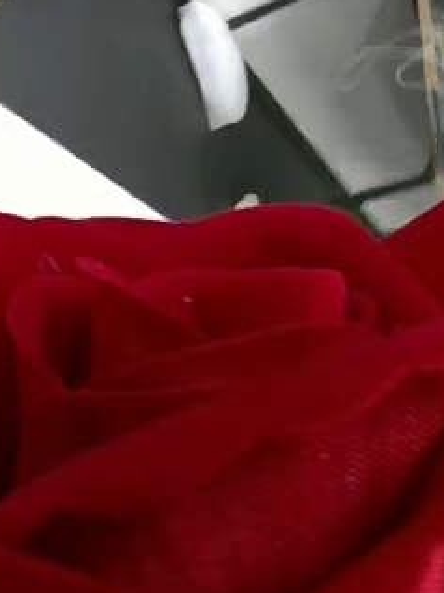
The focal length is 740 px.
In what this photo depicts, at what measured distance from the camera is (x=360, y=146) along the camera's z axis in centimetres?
295.9

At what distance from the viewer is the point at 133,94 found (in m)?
1.987

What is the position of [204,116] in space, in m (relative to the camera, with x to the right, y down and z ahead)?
(-0.055, -0.546, 2.310)

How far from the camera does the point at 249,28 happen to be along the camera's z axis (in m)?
2.429

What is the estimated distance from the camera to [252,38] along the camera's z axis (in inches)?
96.93

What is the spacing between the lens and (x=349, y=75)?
2.606 m

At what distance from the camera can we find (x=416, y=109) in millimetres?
2734

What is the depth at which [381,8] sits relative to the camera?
7.649 ft

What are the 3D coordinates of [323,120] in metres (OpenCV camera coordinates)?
(0.378, -0.652, 2.827)

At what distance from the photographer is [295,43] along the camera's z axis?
2483 millimetres

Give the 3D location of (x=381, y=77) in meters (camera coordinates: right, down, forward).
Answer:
(0.545, -0.745, 2.607)

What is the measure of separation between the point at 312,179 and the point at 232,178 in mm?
692

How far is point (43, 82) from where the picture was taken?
66.14 inches
